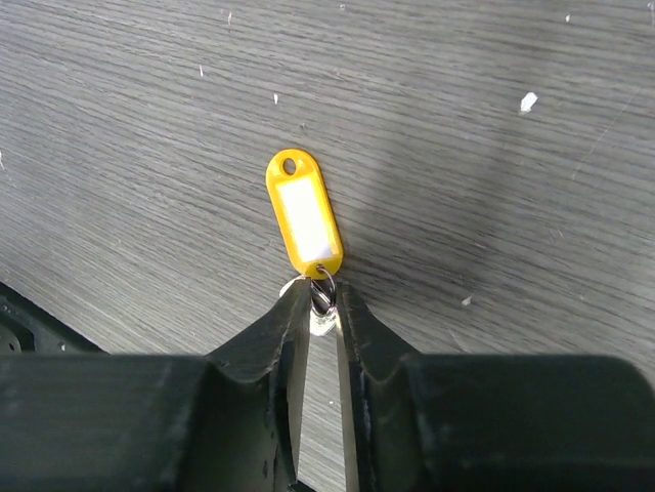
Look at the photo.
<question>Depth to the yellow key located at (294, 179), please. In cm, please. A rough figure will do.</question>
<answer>Approximately 14 cm</answer>
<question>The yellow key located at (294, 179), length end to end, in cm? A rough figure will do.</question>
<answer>Approximately 5 cm</answer>
